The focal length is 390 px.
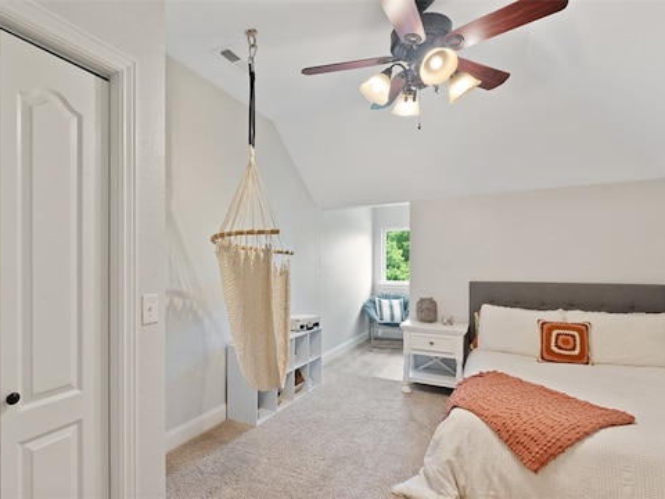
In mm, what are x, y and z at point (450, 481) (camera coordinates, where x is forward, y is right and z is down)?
(1886, 536, 1072)

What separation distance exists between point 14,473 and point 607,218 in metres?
4.19

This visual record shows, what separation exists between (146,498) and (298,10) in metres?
2.31

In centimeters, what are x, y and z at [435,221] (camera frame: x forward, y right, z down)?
(416, 103, -29)

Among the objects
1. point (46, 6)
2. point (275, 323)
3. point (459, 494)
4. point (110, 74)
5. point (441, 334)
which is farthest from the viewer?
point (441, 334)

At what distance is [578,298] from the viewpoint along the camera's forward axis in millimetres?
3605

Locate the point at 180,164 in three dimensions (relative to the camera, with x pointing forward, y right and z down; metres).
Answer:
(2.60, -1.05, -0.58)

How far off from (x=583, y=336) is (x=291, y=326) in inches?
87.9

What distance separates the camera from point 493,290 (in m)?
3.86

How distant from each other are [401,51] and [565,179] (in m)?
2.33

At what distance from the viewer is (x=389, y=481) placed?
2.20m

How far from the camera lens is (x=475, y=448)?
191cm

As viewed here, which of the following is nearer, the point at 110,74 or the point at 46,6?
the point at 46,6

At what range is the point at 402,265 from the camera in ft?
21.1

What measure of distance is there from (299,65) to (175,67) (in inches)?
33.1

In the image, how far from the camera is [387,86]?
6.89 feet

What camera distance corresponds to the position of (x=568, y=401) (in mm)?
2176

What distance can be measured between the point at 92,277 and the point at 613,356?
3404 mm

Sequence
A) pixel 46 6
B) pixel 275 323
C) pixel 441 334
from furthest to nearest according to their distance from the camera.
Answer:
pixel 441 334, pixel 275 323, pixel 46 6

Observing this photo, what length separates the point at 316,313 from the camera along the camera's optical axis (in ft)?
14.9

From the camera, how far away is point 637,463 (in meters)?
1.70

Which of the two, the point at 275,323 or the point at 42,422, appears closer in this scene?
the point at 42,422

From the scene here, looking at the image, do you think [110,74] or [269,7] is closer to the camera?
[110,74]
